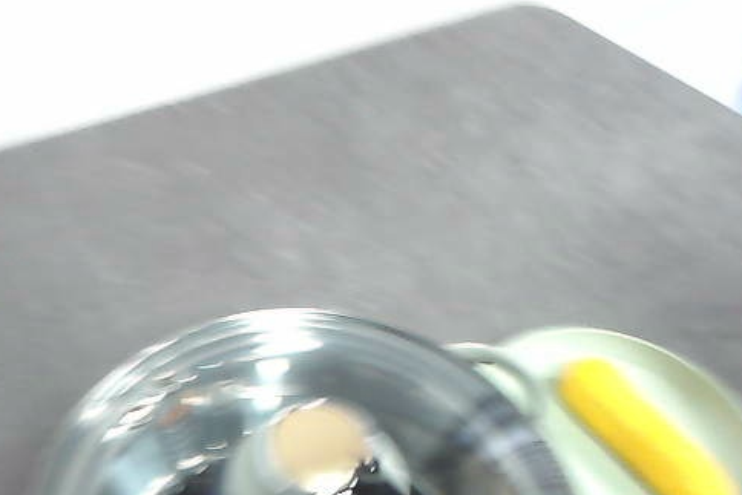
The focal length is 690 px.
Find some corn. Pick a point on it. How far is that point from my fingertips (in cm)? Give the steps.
Where the fingertips would meet: at (285, 480), depth ≈ 13.3 cm
Corn: at (681, 472), depth ≈ 44.2 cm
Forward = object depth − fingertip depth = 44.2 − 13.3 = 30.9 cm
Right of the fingertips ≈ 25.0 cm
Down from the fingertips ≈ 5.7 cm
Distance = √(forward² + right² + down²) = √(30.9² + 25.0² + 5.7²) = 40.2 cm
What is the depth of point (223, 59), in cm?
77.6
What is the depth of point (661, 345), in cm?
55.1
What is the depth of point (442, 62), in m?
0.83
